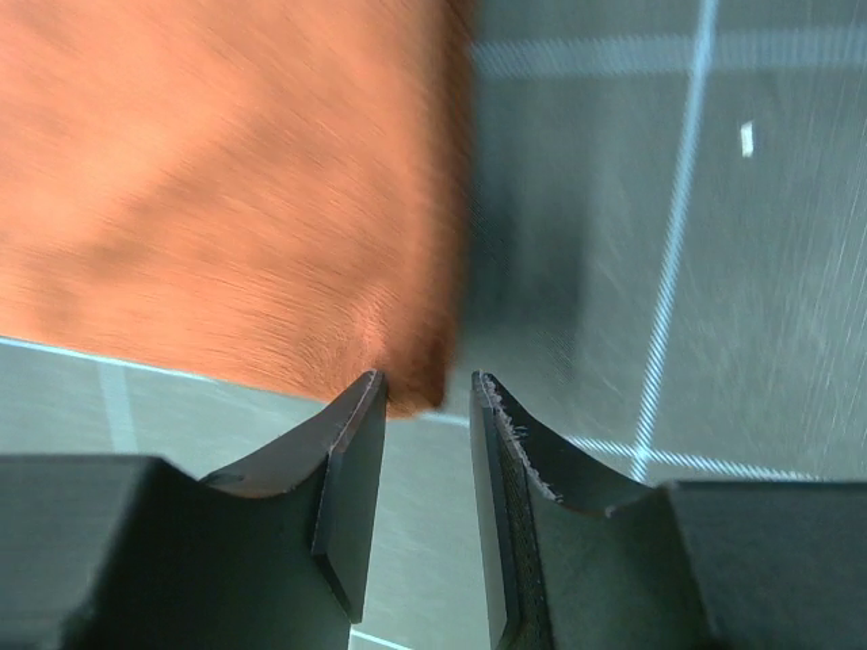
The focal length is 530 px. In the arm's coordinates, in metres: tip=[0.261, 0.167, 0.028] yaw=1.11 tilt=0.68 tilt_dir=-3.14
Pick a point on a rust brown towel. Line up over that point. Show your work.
Rust brown towel: at (233, 175)
Going straight down, the gripper lands at: (444, 369)
Error right in the image ≈ -0.074 m
Error up in the image ≈ 0.057 m
Image right, in the arm's axes = (cos(yaw), sin(yaw)) = (cos(1.11), sin(1.11)) = (0.445, 0.896)
Image up, in the arm's axes = (-sin(yaw), cos(yaw)) = (-0.896, 0.445)
Move = error right × image right + error up × image up = -0.074 × (0.445, 0.896) + 0.057 × (-0.896, 0.445) = (-0.084, -0.041) m
New position = tip + move = (0.261, 0.167) + (-0.084, -0.041) = (0.177, 0.126) m
Distance to move = √((-0.084)² + (-0.041)²) = 0.093 m
Lined up before moving (within 0.02 m)? 0.093 ≥ 0.02, so no
